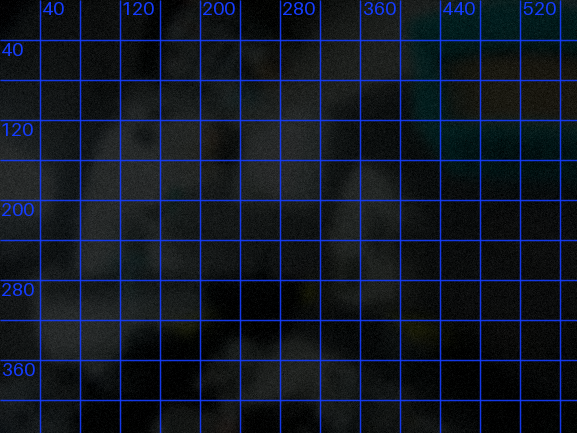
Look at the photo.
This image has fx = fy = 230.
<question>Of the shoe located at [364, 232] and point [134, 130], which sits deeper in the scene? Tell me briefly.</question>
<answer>That would be point [134, 130].</answer>
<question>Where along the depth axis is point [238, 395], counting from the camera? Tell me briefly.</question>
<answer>Its depth is about 2.13 meters.</answer>
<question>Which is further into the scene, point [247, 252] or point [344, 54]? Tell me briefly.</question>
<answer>Point [344, 54] is deeper.</answer>
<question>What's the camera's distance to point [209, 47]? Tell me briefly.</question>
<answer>Point [209, 47] sits about 3.30 meters away.</answer>
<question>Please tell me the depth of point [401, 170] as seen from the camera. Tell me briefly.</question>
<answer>Looks like 0.43 meters.</answer>
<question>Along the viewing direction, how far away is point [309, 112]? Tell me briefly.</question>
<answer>It's about 0.58 meters away.</answer>
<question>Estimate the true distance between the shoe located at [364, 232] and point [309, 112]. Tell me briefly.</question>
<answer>0.37 meters</answer>
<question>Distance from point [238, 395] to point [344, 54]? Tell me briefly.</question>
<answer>It comes to 4.02 meters.</answer>
